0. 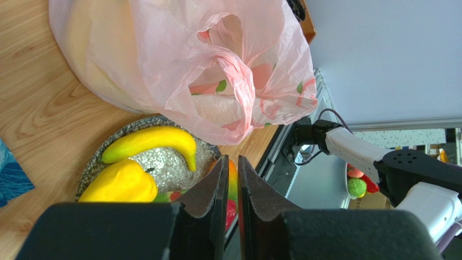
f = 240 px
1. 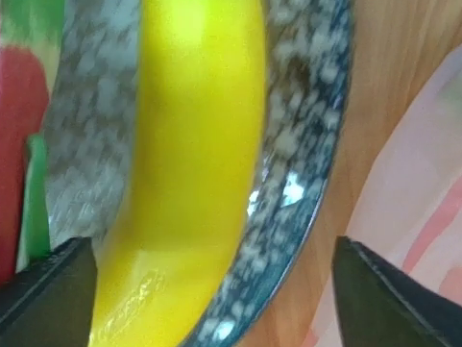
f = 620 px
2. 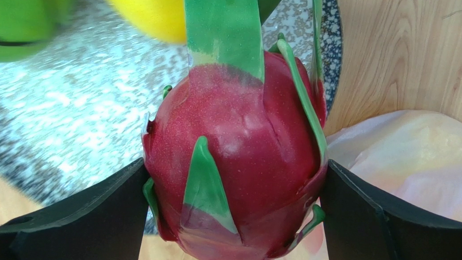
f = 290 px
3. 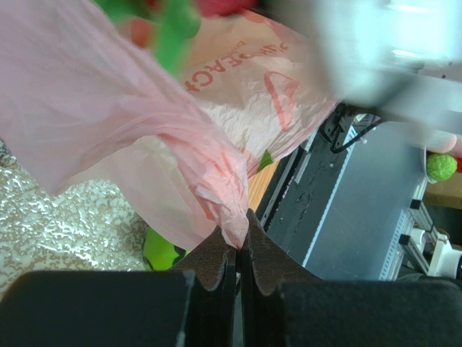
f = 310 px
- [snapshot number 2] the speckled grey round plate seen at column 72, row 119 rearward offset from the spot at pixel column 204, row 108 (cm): 11.0
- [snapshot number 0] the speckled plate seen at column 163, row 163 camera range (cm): 40.2
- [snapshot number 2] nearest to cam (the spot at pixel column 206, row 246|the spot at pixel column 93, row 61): spot at pixel column 206, row 246
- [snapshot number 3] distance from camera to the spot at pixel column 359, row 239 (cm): 66.9
